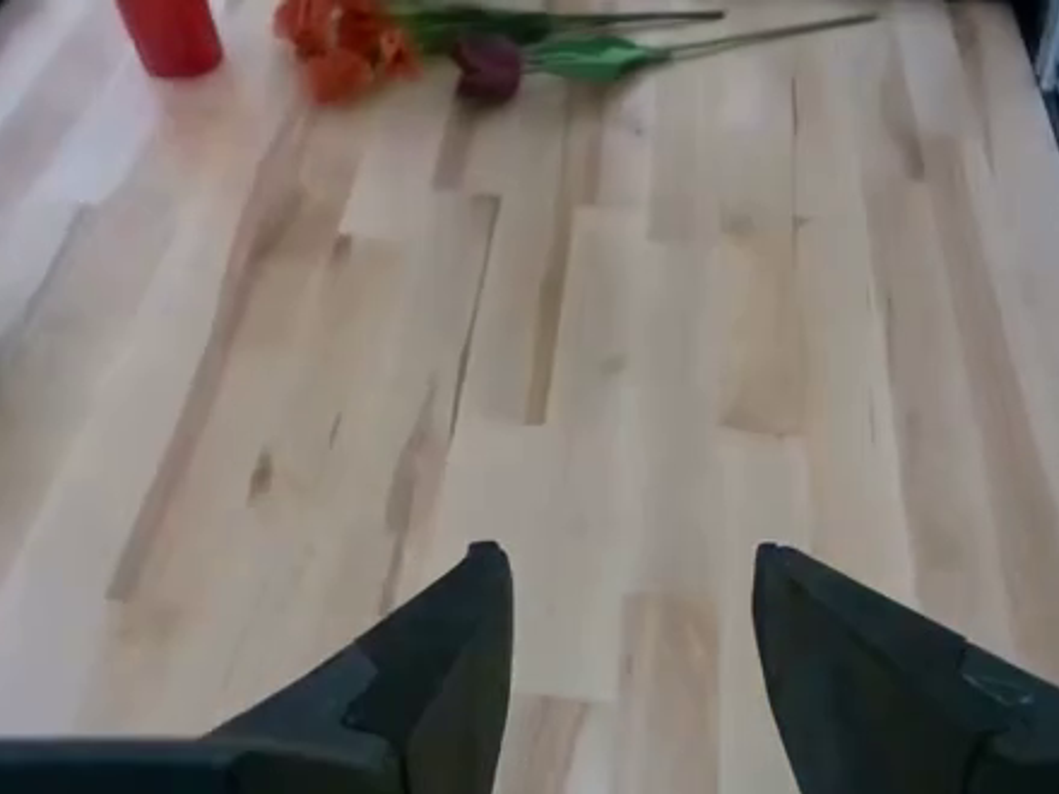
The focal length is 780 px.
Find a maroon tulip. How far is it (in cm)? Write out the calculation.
Pixel: (487, 56)
Opposite edges: (463, 70), (523, 70)
Span in the image = 523 − 463 = 60 px
Actual span ≈ 3.8 cm
Depth = focal length × actual span / span in the image = 780 × 3.8 / 60 = 49.4 cm
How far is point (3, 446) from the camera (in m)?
0.360
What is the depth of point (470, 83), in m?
0.489
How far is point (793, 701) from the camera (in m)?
0.092
